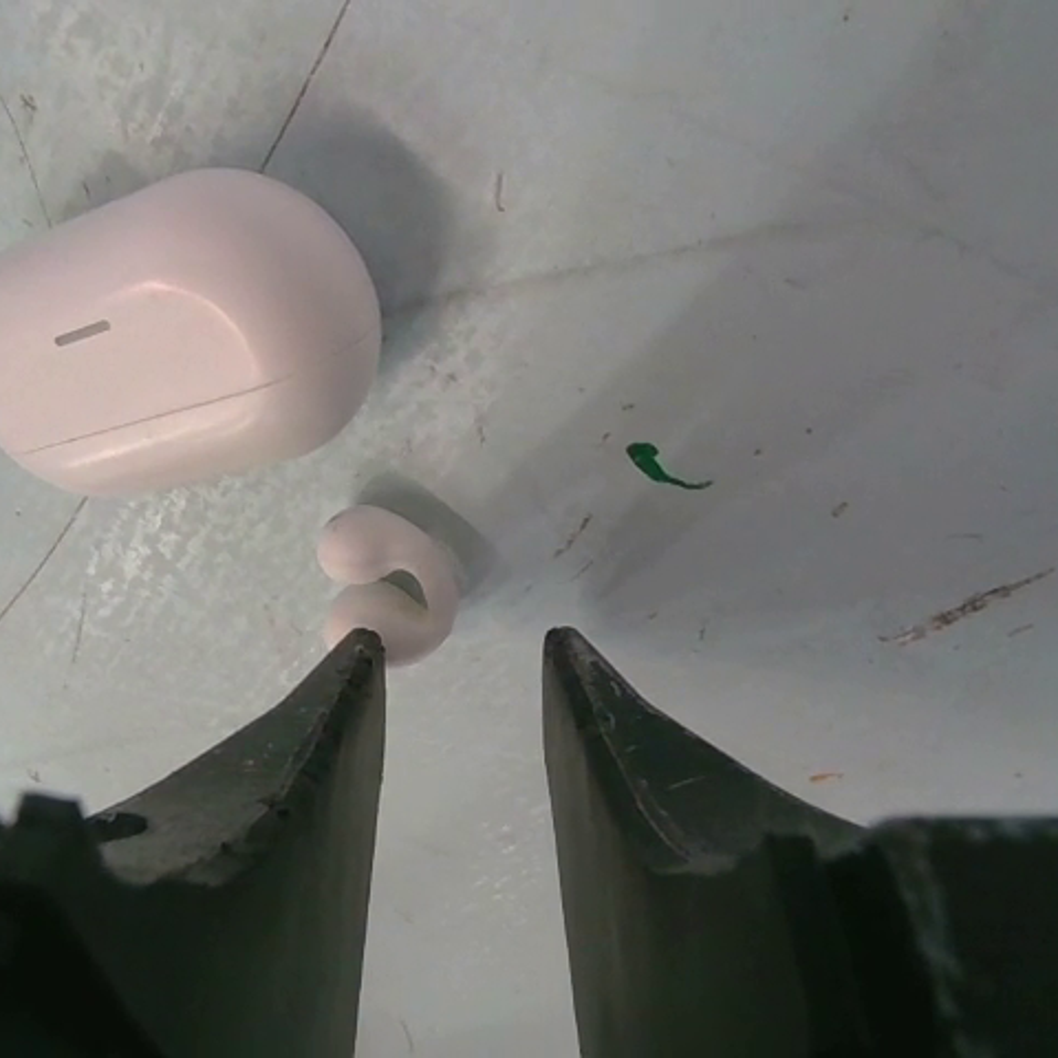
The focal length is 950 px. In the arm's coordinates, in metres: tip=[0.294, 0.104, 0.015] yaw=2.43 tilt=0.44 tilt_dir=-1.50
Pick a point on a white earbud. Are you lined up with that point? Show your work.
White earbud: pixel (375, 545)
Going straight down, the gripper lands at: (481, 602)
Offset right in the image: about -0.016 m
Offset up in the image: about 0.013 m
Image right, in the arm's axes = (cos(yaw), sin(yaw)) = (cos(2.43), sin(2.43)) = (-0.757, 0.653)
Image up, in the arm's axes = (-sin(yaw), cos(yaw)) = (-0.653, -0.757)
Move = offset right * image right + offset up * image up = -0.016 * (-0.757, 0.653) + 0.013 * (-0.653, -0.757) = (0.004, -0.020) m
Goal = tip + move = (0.294, 0.104) + (0.004, -0.020) = (0.298, 0.084) m
Length of the move = sqrt(0.004^2 + (-0.020)^2) = 0.02040 m
Lined up (within 0.02 m)? 0.02040 >= 0.02, so no
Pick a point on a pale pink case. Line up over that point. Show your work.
Pale pink case: pixel (166, 331)
Going straight down, the gripper lands at: (481, 602)
Offset right in the image: about -0.034 m
Offset up in the image: about 0.053 m
Image right, in the arm's axes = (cos(yaw), sin(yaw)) = (cos(2.43), sin(2.43)) = (-0.757, 0.653)
Image up, in the arm's axes = (-sin(yaw), cos(yaw)) = (-0.653, -0.757)
Move = offset right * image right + offset up * image up = -0.034 * (-0.757, 0.653) + 0.053 * (-0.653, -0.757) = (-0.009, -0.062) m
Goal = tip + move = (0.294, 0.104) + (-0.009, -0.062) = (0.285, 0.042) m
Length of the move = sqrt((-0.009)^2 + (-0.062)^2) = 0.063 m
Lined up before the move (within 0.02 m)? 0.063 >= 0.02, so no
